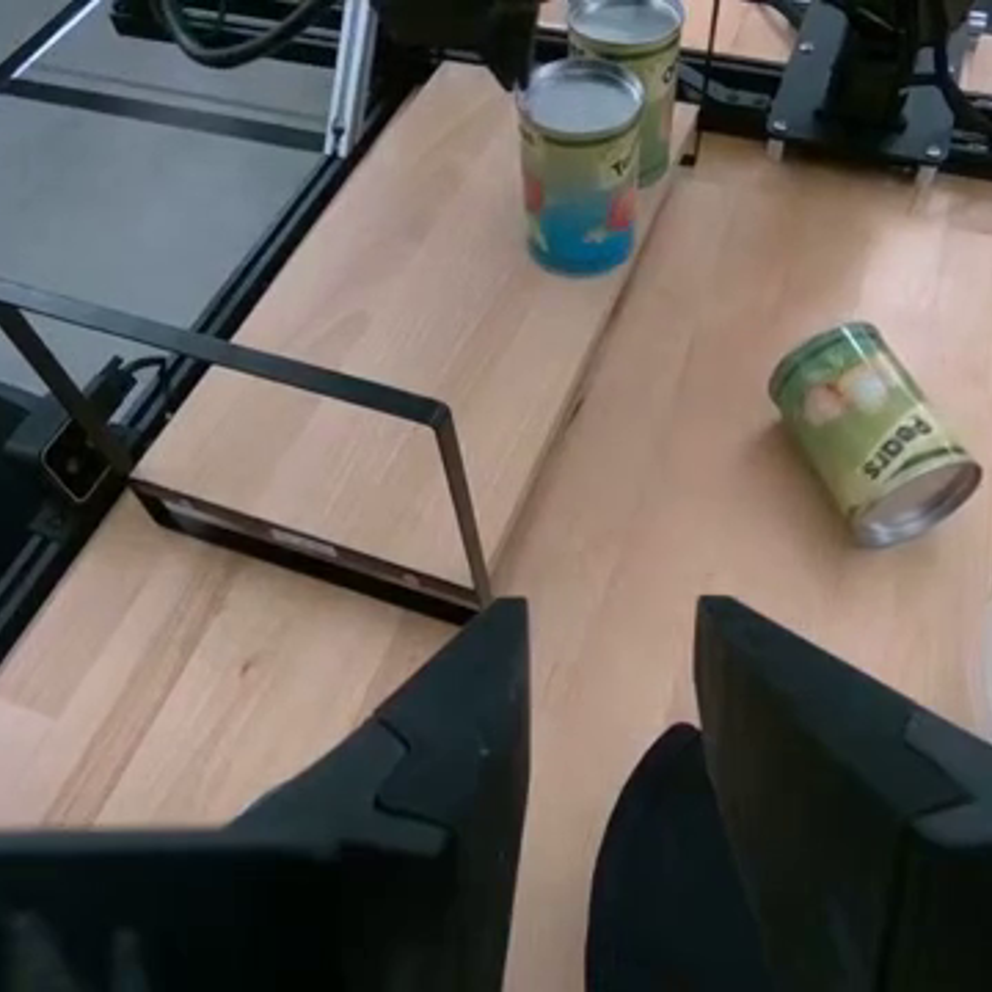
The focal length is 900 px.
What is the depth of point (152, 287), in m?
1.756
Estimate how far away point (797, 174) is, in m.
0.642
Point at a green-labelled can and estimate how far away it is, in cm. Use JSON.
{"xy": [899, 469], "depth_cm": 41.8}
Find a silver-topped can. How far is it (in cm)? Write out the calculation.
Location: (580, 106)
Edge pixels: (580, 59), (580, 274)
Apparent size = 274 - 59 = 215 px
True size: about 11.4 cm
Distance = focal length * true size / apparent size = 900 * 11.4 / 215 = 47.7 cm
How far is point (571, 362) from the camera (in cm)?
49.0
